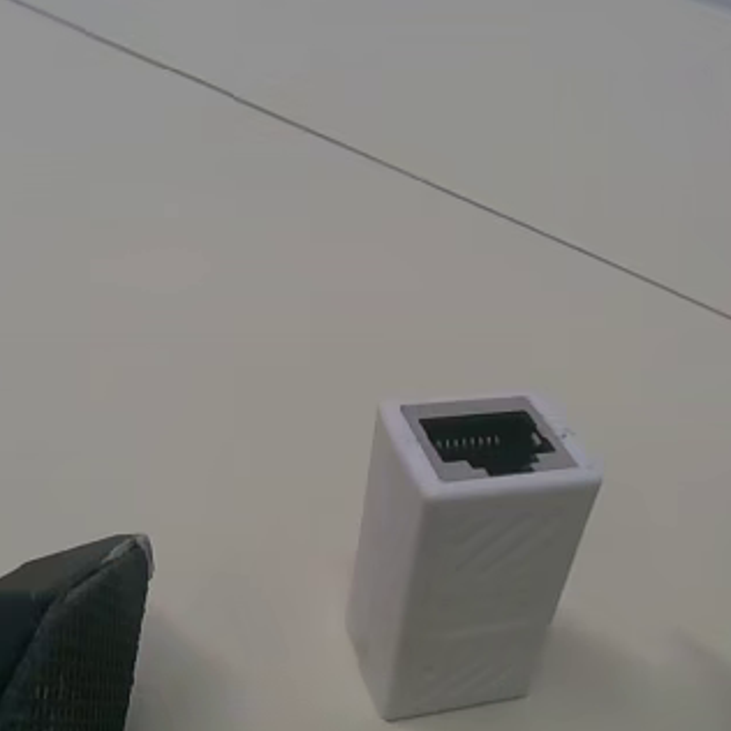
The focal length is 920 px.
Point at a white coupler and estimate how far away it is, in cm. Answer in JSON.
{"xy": [473, 551], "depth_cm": 9.5}
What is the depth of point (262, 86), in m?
0.31
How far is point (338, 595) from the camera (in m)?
0.12
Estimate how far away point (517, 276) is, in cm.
21.7
